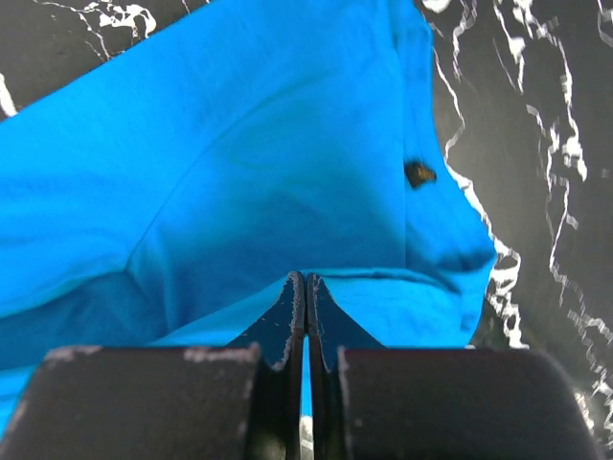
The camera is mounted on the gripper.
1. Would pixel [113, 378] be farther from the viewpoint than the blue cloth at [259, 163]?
No.
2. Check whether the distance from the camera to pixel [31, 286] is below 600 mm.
Yes.
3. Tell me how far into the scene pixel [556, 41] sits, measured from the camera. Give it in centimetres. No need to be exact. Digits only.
21
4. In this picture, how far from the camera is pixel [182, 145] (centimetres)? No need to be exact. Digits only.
22
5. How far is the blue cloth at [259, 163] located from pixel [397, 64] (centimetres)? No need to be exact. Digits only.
10
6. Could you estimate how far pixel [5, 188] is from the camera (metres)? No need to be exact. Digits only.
0.23
